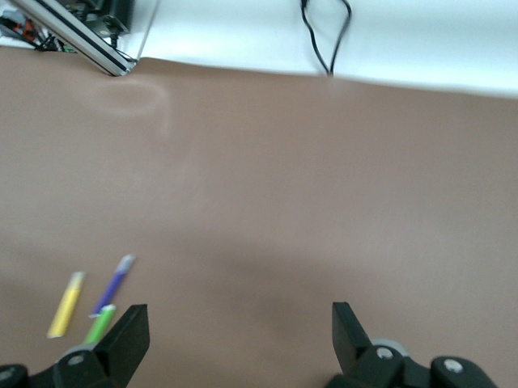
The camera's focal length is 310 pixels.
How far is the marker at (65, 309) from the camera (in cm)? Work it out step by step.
Real size: about 13.3 cm
Opposite edges: (54, 337), (81, 271)
Size in the image = sqrt((81 - 54)^2 + (337 - 271)^2) = 71 px
Depth = focal length * real size / size in the image = 310 * 13.3 / 71 = 58.1 cm
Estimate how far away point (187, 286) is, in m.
0.557
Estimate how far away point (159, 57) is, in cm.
68.3
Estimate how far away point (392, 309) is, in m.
0.454
